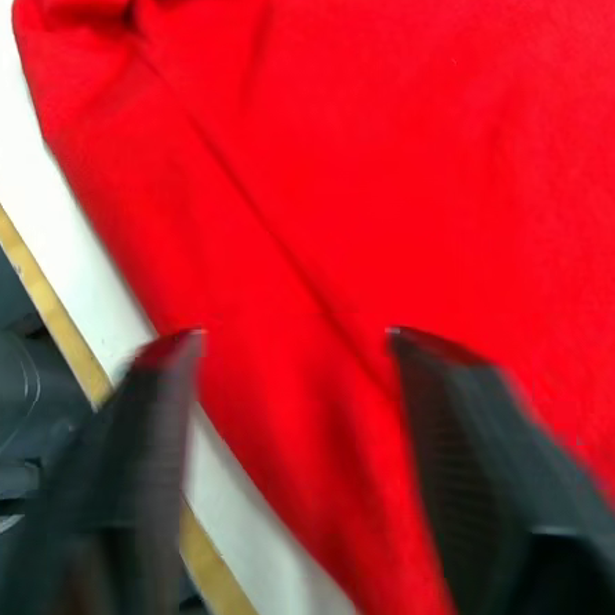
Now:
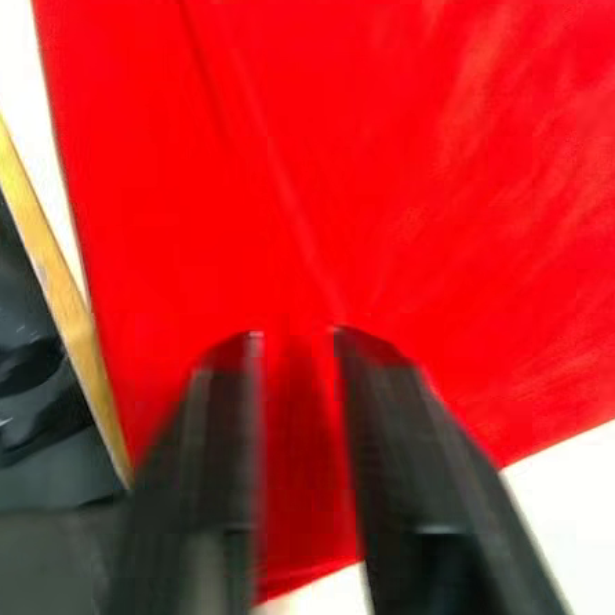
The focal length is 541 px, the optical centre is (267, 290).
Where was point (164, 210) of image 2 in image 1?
hidden
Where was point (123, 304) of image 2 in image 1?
hidden
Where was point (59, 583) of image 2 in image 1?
out of view
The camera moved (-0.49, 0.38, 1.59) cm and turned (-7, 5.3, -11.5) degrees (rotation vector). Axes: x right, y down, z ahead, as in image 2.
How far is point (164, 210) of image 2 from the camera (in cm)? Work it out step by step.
In image 1: hidden, so can't triangulate
Depth by eye ≈ 13.2 cm
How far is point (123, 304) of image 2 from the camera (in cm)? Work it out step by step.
In image 1: hidden, so can't triangulate
Depth by eye ≈ 12.4 cm
